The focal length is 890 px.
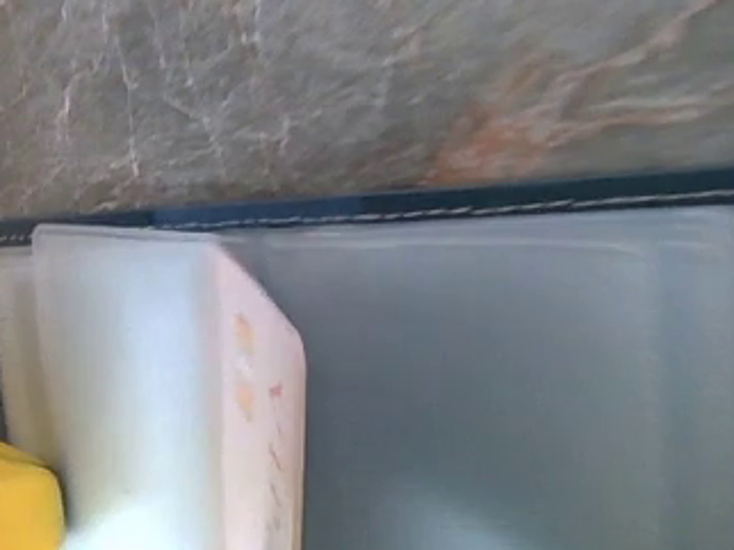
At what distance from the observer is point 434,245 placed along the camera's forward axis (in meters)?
0.114

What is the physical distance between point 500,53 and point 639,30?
0.016 m

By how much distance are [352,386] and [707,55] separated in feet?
0.204

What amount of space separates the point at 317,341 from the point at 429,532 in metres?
0.030

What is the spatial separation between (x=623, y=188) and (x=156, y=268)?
0.249ft

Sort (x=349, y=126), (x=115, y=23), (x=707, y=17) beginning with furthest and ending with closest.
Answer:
(x=115, y=23)
(x=349, y=126)
(x=707, y=17)

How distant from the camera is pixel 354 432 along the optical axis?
12.6cm

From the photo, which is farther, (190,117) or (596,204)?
(190,117)

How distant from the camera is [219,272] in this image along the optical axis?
133mm

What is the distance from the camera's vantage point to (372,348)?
12.2 centimetres

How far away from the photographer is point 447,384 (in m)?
0.116

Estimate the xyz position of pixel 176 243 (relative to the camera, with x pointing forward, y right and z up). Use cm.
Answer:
(13.9, -3.0, 0.5)

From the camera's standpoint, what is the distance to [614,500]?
10.5 cm

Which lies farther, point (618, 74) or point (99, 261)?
point (99, 261)

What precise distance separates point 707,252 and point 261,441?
6.5 centimetres

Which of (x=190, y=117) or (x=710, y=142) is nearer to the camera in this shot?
(x=710, y=142)

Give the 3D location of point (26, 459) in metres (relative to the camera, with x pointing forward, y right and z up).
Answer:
(0.158, -0.062, -0.034)

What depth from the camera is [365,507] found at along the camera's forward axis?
128mm

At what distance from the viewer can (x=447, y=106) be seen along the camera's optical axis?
0.358 feet

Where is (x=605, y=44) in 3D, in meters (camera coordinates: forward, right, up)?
(0.097, 0.025, 0.025)

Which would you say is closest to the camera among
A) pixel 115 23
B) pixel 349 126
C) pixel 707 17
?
pixel 707 17

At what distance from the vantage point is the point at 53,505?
154 mm
